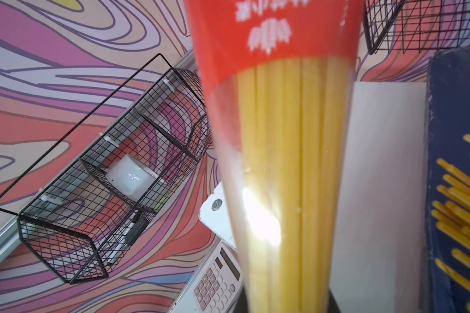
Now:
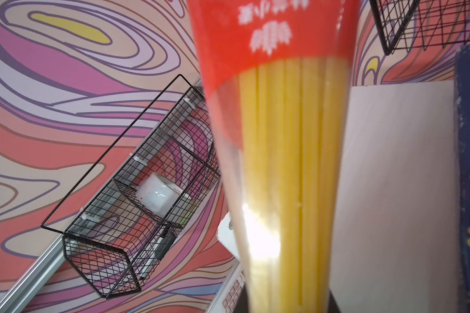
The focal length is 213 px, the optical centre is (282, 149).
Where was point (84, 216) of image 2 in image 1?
[43, 197]
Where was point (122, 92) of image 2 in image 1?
[93, 66]
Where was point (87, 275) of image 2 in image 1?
[49, 260]
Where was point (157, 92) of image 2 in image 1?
[133, 70]
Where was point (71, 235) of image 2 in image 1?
[28, 217]
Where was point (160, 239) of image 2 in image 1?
[132, 224]
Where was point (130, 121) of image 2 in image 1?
[101, 99]
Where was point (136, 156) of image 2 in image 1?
[107, 137]
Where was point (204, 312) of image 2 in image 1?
[174, 301]
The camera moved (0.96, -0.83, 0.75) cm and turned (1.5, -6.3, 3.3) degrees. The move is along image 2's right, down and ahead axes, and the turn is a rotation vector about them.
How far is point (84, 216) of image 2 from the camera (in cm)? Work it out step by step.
Same point in image 1: (43, 197)
Lens distortion: small
Corrected for the turn = (43, 197) rotated by (-1.5, 6.3, -3.3) degrees = (92, 209)
Parallax in x = 92 - 84 = 8 px, too small to triangulate
Depth ≈ 39.1 cm
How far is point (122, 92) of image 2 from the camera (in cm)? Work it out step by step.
Same point in image 1: (93, 66)
Lens distortion: small
Corrected for the turn = (93, 66) rotated by (-1.5, 6.3, -3.3) degrees = (129, 88)
Parallax in x = 129 - 122 = 7 px, too small to triangulate
Depth ≈ 43.2 cm
